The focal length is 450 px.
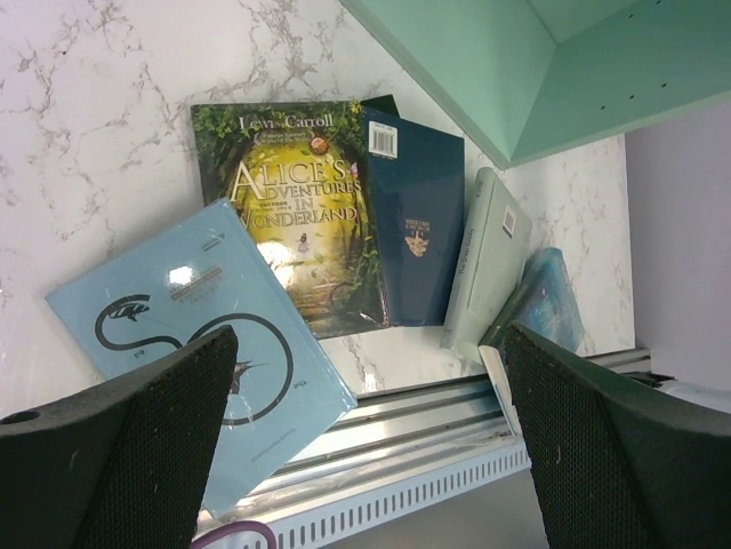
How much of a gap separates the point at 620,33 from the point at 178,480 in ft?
2.190

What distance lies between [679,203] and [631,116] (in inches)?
16.38

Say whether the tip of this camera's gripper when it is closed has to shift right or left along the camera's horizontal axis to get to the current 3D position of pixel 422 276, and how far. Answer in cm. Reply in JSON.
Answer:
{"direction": "right", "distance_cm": 5.5}

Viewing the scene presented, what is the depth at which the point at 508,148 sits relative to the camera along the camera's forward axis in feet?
1.939

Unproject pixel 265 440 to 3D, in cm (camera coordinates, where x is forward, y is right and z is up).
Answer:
(37.4, -8.9, -13.8)

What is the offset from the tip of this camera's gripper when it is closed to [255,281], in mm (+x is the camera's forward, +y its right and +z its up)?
(224, -96, 14)

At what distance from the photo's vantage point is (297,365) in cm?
38.6

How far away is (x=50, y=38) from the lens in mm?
332

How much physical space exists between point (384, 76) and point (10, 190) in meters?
0.375

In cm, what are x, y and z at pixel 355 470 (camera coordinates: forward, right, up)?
(46.1, -1.7, -20.0)

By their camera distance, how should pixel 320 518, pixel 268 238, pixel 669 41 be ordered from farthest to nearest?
1. pixel 669 41
2. pixel 320 518
3. pixel 268 238

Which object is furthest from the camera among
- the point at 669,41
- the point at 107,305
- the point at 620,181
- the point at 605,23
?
the point at 620,181

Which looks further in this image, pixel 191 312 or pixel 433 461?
pixel 433 461

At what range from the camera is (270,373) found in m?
0.376

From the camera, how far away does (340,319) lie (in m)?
0.410

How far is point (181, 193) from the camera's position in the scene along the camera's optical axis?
1.246ft

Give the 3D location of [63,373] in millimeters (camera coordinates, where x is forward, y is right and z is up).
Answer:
(327, -228, -71)

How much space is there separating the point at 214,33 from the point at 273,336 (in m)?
0.279

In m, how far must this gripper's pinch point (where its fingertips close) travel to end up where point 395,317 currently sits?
0.307

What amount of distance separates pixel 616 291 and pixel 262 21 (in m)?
0.694

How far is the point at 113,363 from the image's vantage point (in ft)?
1.081

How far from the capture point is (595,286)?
0.741 meters

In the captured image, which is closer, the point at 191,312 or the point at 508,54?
the point at 191,312

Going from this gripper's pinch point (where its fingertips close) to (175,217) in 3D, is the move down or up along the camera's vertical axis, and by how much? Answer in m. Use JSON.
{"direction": "up", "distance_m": 0.068}

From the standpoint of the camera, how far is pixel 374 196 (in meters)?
0.442

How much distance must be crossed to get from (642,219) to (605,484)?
89.1 cm

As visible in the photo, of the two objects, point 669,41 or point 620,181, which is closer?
point 669,41
